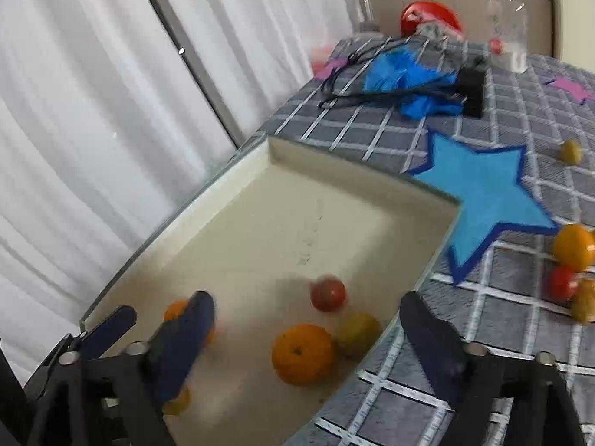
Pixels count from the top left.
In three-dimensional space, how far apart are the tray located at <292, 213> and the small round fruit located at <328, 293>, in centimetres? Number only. 9
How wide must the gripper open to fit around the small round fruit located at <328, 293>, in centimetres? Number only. 2
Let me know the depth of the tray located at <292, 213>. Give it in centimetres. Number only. 23
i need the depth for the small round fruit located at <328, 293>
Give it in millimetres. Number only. 161
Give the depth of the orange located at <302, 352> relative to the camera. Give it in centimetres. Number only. 13
